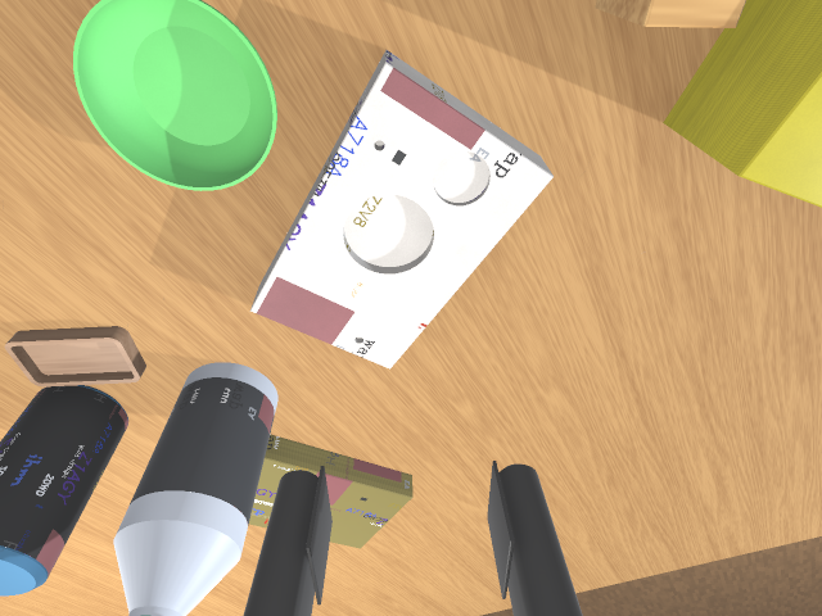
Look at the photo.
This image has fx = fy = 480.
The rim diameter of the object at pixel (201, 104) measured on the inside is 8.2 centimetres.
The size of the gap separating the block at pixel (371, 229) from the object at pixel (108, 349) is 10.3 centimetres.
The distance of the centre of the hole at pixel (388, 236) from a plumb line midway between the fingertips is 0.9 centimetres.
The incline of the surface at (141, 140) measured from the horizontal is 47 degrees.
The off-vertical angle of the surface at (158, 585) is 33 degrees.
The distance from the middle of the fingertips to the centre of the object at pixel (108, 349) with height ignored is 24.9 centimetres.
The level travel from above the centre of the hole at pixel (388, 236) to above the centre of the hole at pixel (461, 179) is 4.8 centimetres.
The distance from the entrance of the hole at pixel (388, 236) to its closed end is 0.7 centimetres.
